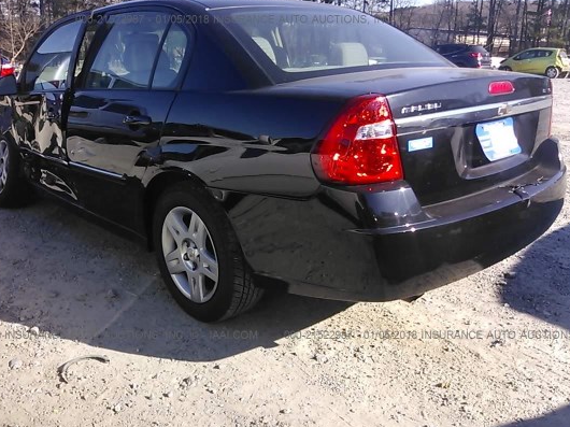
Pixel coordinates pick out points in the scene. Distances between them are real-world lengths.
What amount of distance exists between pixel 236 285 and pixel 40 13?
47.1 metres

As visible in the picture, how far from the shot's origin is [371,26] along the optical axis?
11.3ft

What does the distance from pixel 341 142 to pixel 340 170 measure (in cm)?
11

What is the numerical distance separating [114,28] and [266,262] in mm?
1940

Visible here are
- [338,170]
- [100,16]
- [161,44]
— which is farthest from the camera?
[100,16]

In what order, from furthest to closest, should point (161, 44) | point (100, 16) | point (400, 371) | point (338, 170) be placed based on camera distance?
1. point (100, 16)
2. point (161, 44)
3. point (400, 371)
4. point (338, 170)

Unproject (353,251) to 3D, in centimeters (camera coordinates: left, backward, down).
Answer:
(-27, -223, 15)

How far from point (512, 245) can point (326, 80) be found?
1.15 meters

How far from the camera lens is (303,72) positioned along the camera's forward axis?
8.82 feet

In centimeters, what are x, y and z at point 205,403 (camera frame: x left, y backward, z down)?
(33, -240, 80)

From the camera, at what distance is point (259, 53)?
2.70 meters

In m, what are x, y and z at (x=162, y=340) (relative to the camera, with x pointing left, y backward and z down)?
(0.61, -2.87, 0.64)

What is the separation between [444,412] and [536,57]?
2956cm

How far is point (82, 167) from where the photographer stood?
3576 millimetres

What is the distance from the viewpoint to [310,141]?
2231 mm

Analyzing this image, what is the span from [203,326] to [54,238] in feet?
5.98

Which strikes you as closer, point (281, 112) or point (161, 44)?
point (281, 112)

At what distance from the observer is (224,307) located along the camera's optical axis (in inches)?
110

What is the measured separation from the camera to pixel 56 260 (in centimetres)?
382

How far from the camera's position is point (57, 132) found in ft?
12.5

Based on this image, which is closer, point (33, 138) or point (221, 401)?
point (221, 401)

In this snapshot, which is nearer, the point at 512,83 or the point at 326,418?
the point at 326,418

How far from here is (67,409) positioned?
2.37 metres
